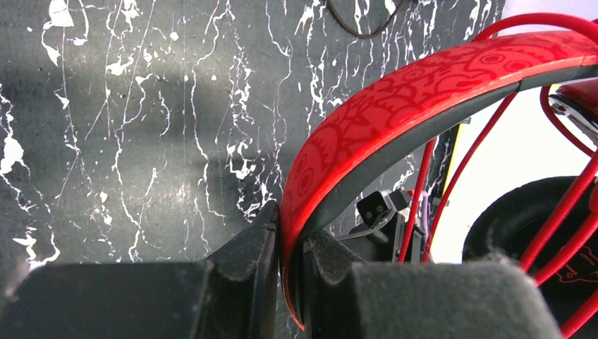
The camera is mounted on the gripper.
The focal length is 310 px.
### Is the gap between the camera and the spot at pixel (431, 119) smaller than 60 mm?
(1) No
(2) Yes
(1) No

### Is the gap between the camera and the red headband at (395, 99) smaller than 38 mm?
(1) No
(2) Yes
(1) No

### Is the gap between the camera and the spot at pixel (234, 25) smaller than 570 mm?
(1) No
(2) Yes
(2) Yes

